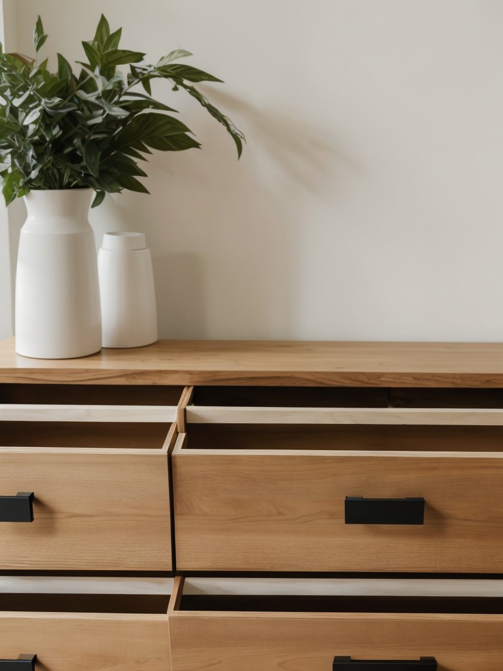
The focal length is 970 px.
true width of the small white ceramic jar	0.1 metres.
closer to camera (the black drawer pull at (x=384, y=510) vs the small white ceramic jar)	The black drawer pull.
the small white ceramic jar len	0.2 metres.
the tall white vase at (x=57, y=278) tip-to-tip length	0.3 metres.
